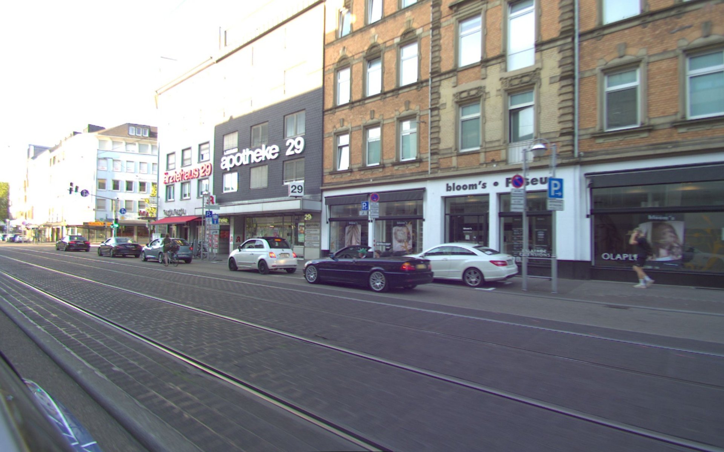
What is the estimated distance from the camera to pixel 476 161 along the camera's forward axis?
16.4 meters

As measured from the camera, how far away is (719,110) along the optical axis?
11659 millimetres

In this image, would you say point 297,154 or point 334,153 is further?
point 297,154

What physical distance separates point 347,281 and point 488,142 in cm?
919

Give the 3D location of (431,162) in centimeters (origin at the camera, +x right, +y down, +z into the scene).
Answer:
(355, -283, 1773)

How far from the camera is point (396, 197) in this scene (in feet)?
62.6

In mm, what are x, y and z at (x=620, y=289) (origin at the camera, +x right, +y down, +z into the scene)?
(7851, 1881, 11181)

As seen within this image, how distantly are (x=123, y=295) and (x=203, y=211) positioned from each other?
21454 mm

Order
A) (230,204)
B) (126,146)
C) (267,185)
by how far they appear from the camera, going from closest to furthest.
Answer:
(267,185) < (230,204) < (126,146)

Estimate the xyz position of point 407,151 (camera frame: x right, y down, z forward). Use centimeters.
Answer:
(264, -363, 1924)

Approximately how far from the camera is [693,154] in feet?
39.0

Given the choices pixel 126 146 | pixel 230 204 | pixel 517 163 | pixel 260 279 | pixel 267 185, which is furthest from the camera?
pixel 126 146

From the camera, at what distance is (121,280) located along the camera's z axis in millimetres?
11887

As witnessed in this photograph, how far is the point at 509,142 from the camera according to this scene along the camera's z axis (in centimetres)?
1565

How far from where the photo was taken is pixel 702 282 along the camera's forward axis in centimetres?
1162

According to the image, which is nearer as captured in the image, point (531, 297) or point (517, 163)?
point (531, 297)

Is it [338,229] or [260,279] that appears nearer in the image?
[260,279]

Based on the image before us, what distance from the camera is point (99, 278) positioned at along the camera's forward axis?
42.0 ft

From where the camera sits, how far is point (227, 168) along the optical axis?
2971 centimetres

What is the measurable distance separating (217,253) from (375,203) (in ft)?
60.7

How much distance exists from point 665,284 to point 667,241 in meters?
2.05

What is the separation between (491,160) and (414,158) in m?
4.13

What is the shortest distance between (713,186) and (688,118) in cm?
229
